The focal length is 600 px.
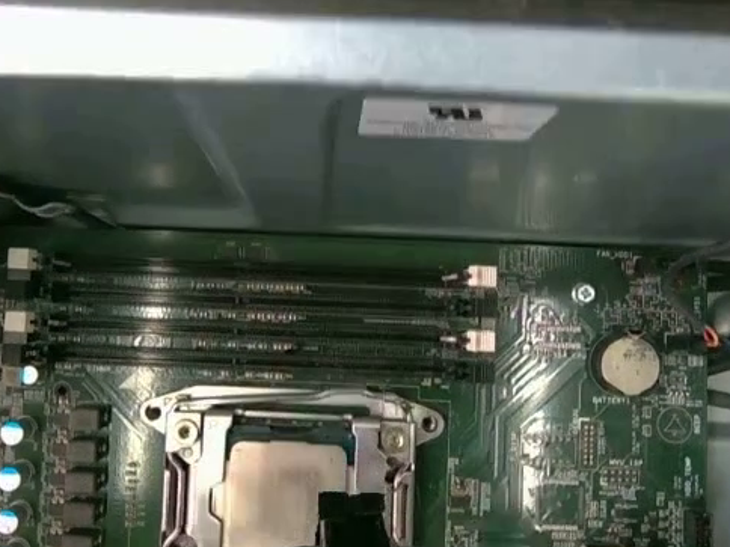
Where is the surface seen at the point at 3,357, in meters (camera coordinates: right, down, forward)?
(-0.113, 0.026, 0.177)

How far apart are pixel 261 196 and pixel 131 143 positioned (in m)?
0.04

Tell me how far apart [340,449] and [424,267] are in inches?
2.65

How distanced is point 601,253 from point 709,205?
0.06 m

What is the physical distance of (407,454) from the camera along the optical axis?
0.20 metres

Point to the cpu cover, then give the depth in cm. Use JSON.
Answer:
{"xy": [290, 416], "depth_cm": 19.7}

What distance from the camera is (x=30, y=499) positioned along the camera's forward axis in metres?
0.19

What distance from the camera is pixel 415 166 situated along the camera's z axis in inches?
5.03

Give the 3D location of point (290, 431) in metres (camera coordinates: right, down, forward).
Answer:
(-0.025, 0.053, 0.197)

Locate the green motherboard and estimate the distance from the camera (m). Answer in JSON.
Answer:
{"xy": [545, 421], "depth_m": 0.208}

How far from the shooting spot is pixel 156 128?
10.9 cm

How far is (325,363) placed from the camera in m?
0.20

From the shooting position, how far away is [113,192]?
16.9 cm

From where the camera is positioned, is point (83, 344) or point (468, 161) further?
point (83, 344)

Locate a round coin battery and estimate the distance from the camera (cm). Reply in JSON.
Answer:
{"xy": [623, 362], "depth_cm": 20.6}

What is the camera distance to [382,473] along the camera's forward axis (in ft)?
0.64

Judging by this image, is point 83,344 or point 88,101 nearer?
point 88,101

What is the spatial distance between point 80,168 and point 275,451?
0.10m

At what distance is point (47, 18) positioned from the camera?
0.06m

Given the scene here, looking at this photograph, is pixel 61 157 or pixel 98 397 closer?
pixel 61 157
